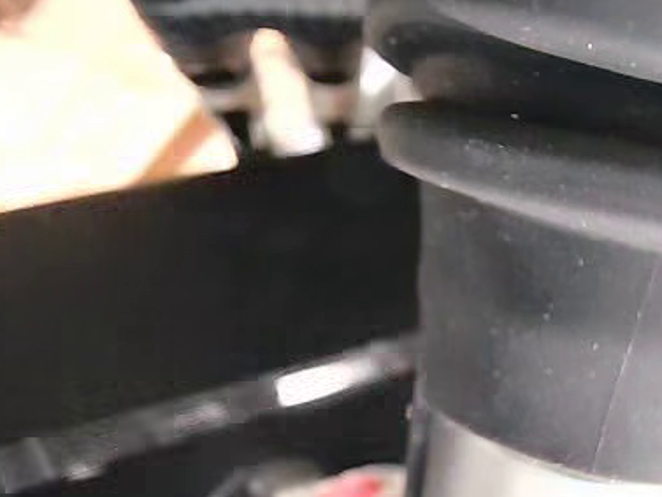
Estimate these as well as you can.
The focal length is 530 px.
> how far away is the point at x=380, y=2 from the camera in this shot
About 7 centimeters.
> Q: distance between the point at x=492, y=432 and the point at x=380, y=2?
About 5 centimeters.
> The point at x=550, y=392 — depth?
About 6 centimeters.
> How far away does the point at x=548, y=362 sit from the point where this was shot?
About 6 centimeters.
> Give me the depth of the point at x=492, y=432.
About 7 centimeters.
> Give me the range from the camera to the point at x=420, y=111.
About 6 centimeters.
> camera to the point at x=650, y=475 distance pls
About 6 centimeters.
